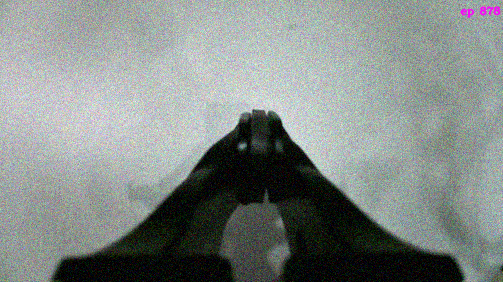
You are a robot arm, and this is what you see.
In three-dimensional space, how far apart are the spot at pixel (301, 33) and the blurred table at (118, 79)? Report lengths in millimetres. around 169 mm
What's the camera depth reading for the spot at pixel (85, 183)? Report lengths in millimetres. around 179 mm
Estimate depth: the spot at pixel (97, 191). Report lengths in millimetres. around 178 mm
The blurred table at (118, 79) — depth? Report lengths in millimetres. around 189 mm
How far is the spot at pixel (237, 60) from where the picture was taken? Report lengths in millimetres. around 190 mm
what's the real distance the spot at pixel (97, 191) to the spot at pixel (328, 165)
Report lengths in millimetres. around 194 mm
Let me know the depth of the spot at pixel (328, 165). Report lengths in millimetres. around 177 mm
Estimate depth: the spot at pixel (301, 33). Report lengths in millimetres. around 191 mm
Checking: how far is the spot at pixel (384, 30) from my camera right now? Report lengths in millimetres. around 187 mm
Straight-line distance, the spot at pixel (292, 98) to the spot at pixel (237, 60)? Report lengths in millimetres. around 60 mm
